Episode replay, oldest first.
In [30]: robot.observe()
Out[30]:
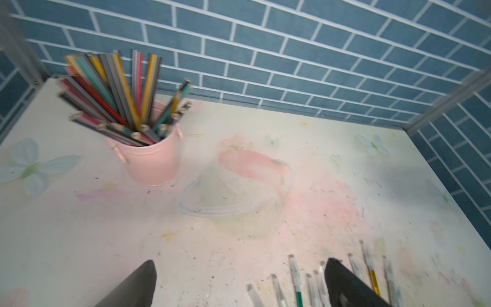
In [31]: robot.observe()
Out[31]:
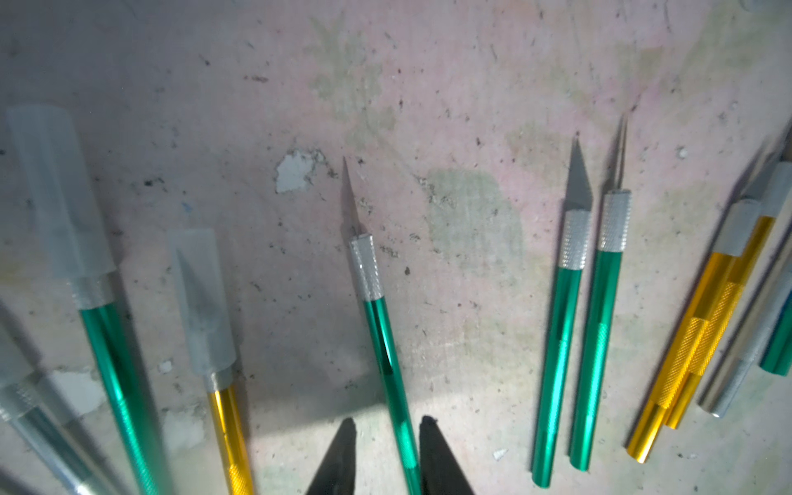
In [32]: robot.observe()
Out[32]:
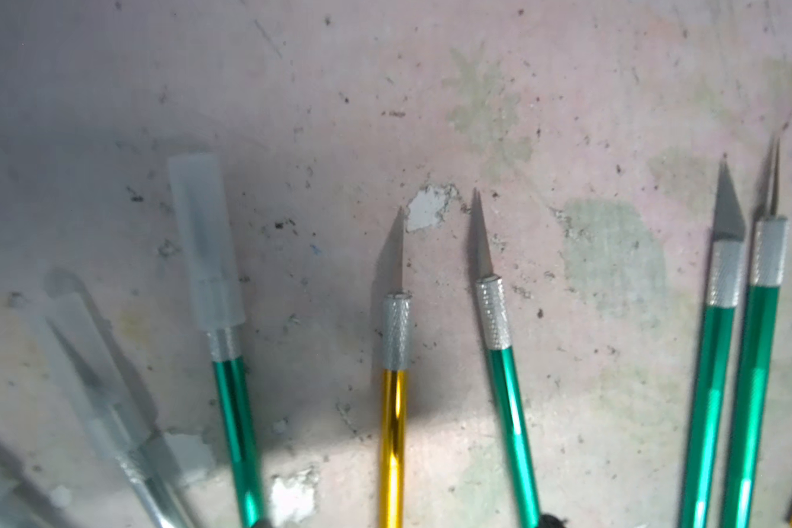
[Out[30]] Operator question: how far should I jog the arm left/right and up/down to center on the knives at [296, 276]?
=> right 97 millimeters and down 213 millimeters
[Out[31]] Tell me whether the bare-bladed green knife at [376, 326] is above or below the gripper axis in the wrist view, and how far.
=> up 26 millimeters
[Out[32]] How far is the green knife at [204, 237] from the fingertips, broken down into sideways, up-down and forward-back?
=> left 48 millimeters, up 56 millimeters and forward 30 millimeters
